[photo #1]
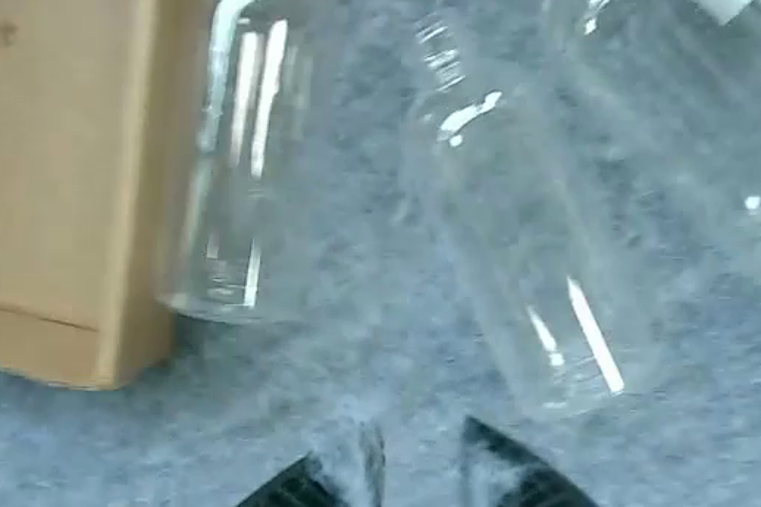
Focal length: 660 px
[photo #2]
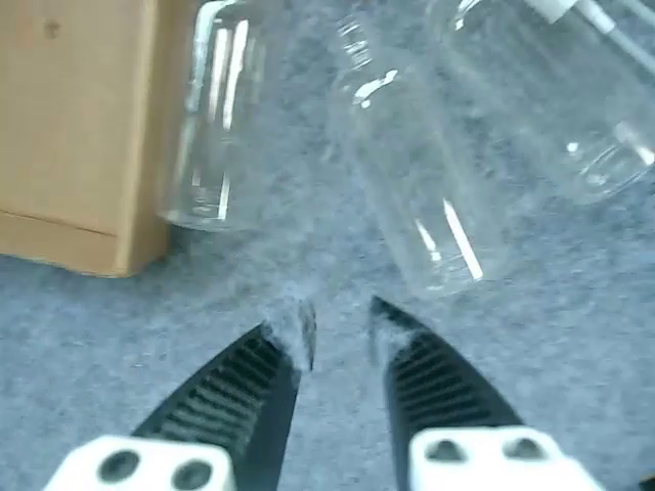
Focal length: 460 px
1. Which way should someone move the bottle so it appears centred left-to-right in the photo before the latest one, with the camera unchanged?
Left.
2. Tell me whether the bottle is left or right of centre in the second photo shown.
Right.
